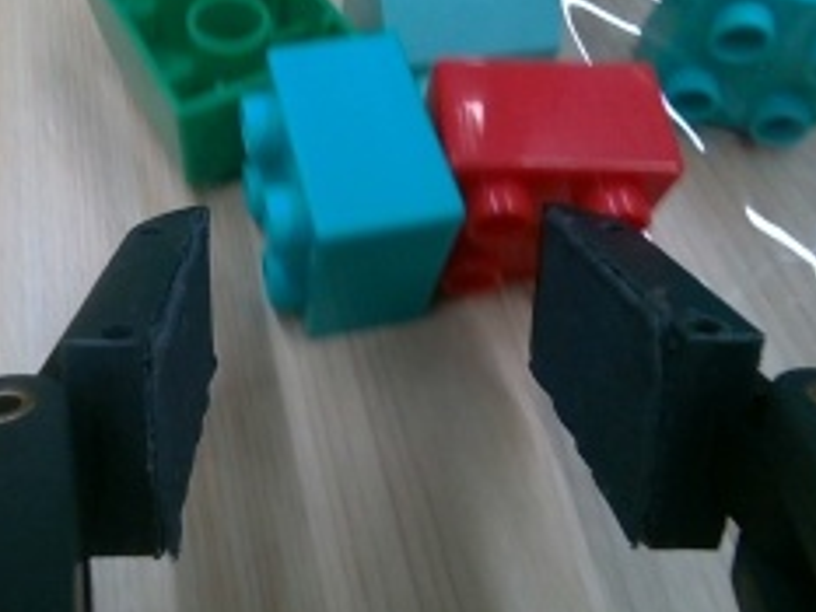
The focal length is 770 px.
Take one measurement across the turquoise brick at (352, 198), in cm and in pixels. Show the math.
Physical size ≈ 4.2 cm
Edges: (322, 43), (378, 324)
Size in pixels = √((378 - 322)² + (324 - 43)²) = 287 px
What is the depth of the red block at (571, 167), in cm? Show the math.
Physical size ≈ 2.9 cm
Edges: (455, 176), (682, 159)
Size in pixels = √((682 - 455)² + (176 - 159)²) = 228 px
Distance = focal length × physical size / size in pixels = 770 × 2.9 / 228 = 9.8 cm
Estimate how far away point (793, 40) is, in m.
0.12
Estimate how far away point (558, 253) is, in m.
0.09
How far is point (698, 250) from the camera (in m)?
0.13
